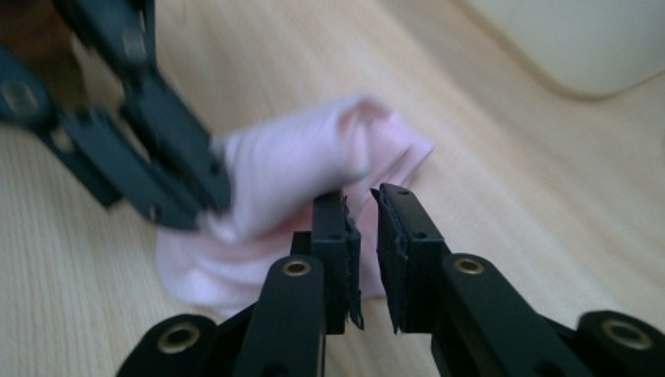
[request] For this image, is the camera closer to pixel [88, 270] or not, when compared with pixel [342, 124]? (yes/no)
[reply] No
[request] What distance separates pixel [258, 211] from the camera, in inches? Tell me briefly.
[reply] I'd estimate 3.8 inches.
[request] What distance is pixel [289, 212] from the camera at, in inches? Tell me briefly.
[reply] I'd estimate 3.5 inches.
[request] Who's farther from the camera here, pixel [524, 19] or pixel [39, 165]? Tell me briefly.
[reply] I'd go with pixel [524, 19].
